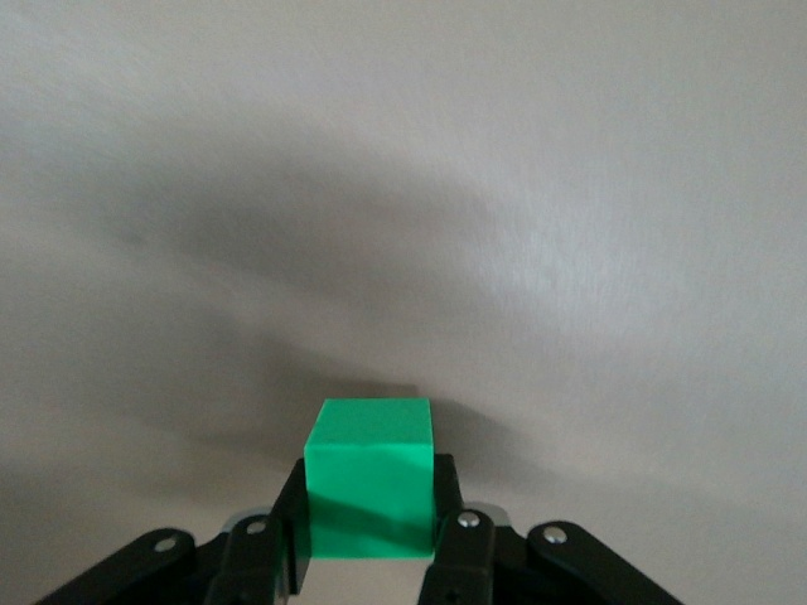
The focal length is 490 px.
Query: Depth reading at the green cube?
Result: 5.2 inches
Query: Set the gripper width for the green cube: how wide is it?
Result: 1.3 inches
